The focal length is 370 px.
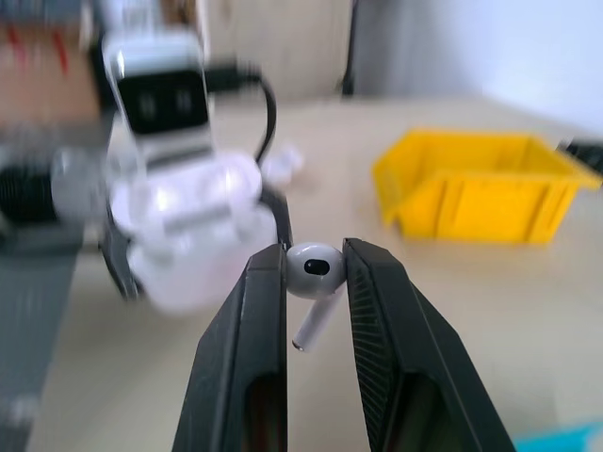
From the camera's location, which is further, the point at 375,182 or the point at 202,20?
the point at 202,20

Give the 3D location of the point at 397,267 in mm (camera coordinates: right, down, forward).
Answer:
(21, 9, 77)

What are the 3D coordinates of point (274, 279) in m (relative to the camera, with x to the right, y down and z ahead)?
(-0.004, 0.011, 0.074)

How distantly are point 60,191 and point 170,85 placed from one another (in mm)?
149

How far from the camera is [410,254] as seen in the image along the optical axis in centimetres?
34.8

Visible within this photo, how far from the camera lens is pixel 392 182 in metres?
0.38

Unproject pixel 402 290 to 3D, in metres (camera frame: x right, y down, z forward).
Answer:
(0.020, 0.013, 0.071)

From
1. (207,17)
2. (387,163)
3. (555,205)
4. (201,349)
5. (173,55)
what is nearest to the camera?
(201,349)

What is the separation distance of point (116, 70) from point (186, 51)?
0.104ft

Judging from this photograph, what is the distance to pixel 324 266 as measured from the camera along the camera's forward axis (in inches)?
3.76

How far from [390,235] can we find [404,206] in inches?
1.65

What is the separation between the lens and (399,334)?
0.06 meters

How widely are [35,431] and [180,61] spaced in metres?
0.21

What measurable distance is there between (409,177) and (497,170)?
10.5 cm

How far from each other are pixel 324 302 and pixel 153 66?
0.429 ft

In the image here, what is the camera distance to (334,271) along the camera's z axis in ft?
0.31

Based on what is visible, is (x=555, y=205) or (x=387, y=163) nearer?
(x=555, y=205)

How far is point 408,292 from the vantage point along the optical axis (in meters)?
0.07

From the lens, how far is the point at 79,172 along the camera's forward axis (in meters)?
0.27

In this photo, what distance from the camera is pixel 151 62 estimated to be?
6.43 inches

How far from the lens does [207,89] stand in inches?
7.20

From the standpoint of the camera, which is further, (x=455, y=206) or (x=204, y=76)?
(x=455, y=206)

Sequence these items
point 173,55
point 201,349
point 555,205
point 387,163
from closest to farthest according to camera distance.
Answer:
point 201,349
point 173,55
point 555,205
point 387,163
